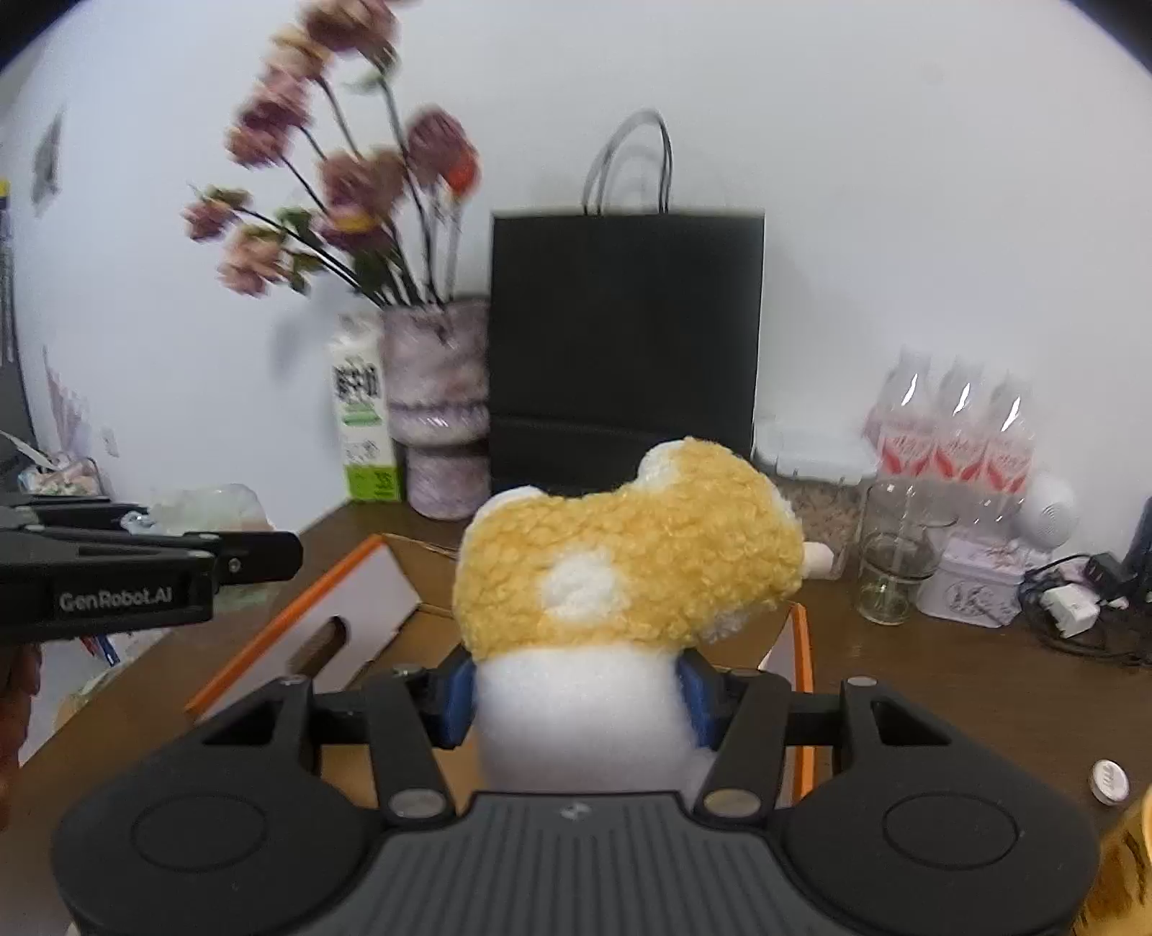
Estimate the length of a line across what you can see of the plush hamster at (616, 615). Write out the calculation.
Physical size ≈ 7.0 cm
Endpoints: (455, 612), (748, 618)
Apparent size = √((748 - 455)² + (618 - 612)²) = 293 px
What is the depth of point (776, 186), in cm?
42.5
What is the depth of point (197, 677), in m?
0.360
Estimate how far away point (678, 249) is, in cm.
39.2
